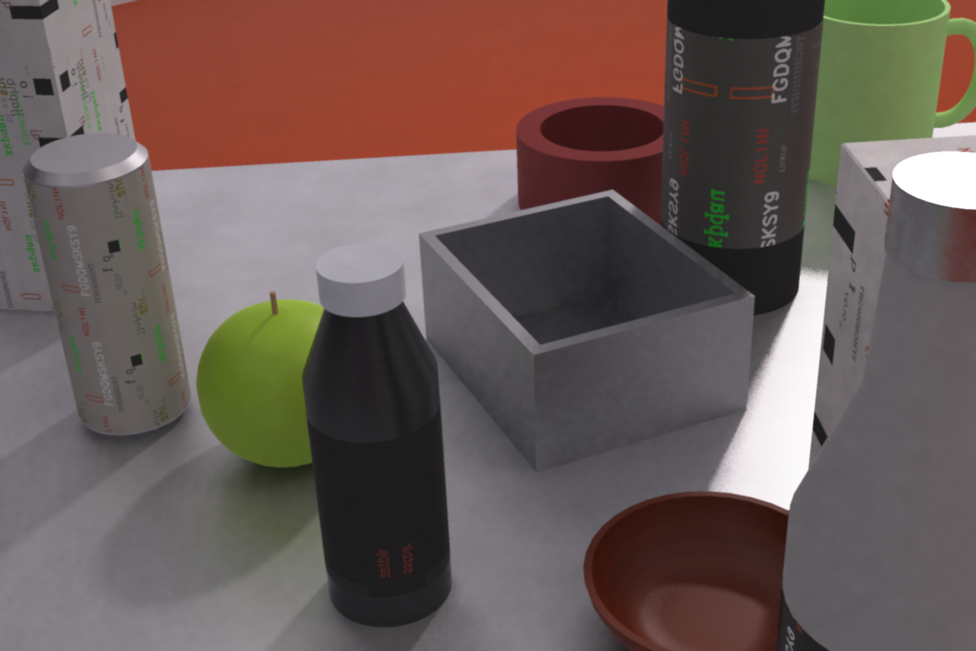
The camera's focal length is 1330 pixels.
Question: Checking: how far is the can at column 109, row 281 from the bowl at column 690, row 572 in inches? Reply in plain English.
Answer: approx 10.9 inches

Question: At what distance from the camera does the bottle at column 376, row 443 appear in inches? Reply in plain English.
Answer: I'd say 18.2 inches.

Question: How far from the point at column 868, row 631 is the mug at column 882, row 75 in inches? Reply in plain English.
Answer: About 21.5 inches.

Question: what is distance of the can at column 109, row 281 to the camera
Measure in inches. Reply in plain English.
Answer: About 22.7 inches.

